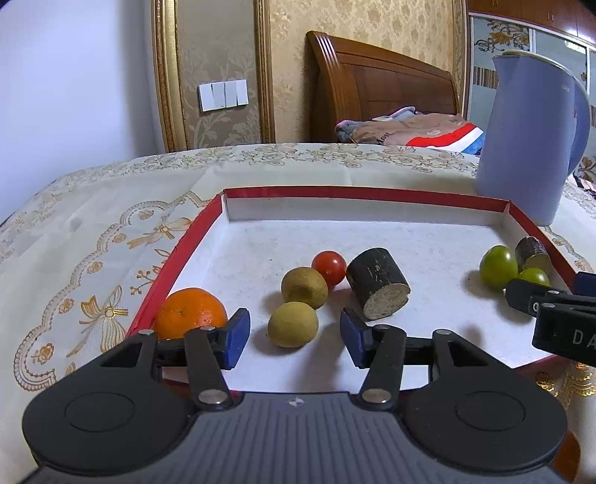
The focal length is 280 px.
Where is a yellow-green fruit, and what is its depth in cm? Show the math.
Location: (292, 326)
Edges: (268, 324), (318, 324)
Apparent size = 318 − 268 = 50 px
Real size ≈ 2.9 cm
Distance from the camera = focal length × real size ÷ apparent size = 280 × 2.9 ÷ 50 = 16.2 cm
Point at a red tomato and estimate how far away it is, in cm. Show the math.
Location: (330, 264)
Edges: (319, 253), (342, 280)
Apparent size = √((342 − 319)² + (280 − 253)²) = 35 px
Real size ≈ 2.4 cm
Distance from the camera = focal length × real size ÷ apparent size = 280 × 2.4 ÷ 35 = 19.2 cm
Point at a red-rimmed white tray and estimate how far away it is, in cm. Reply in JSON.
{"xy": [237, 251], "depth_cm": 23.7}
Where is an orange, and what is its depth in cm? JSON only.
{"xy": [189, 308], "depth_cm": 14.7}
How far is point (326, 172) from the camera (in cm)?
39.2
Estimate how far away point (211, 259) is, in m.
0.227
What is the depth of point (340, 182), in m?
0.361
